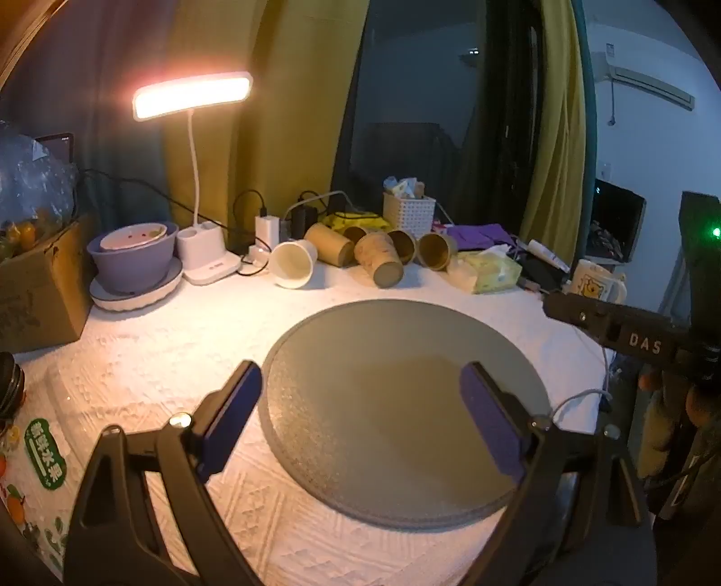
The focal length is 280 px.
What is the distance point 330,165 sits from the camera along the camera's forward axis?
54.1 centimetres

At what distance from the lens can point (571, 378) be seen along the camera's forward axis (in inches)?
10.76

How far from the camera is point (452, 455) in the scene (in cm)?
19.1

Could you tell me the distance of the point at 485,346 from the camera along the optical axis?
0.327 m

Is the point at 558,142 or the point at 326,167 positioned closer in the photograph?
the point at 326,167

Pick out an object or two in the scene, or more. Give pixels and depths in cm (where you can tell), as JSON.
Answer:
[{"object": "lit desk lamp", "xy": [194, 95], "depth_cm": 22.2}, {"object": "plate", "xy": [139, 302], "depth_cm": 29.9}, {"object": "white cup", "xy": [293, 263], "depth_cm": 41.5}, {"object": "round grey mat", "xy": [397, 406], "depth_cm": 23.8}, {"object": "cardboard box", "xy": [41, 289]}]

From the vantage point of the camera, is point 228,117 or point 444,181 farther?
point 444,181

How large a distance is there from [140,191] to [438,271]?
582 mm

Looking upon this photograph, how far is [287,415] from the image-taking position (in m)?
0.216

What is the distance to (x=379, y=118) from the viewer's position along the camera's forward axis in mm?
633

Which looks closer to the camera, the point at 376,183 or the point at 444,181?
the point at 376,183

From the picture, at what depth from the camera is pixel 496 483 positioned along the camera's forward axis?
16.3 cm

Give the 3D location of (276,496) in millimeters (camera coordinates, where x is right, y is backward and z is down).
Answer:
(-59, -151, 144)

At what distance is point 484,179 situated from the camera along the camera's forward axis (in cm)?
108.6

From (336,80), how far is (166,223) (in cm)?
41.2

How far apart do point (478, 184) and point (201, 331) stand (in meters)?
1.231

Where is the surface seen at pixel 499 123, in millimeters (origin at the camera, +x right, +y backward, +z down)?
(623, -941, -749)
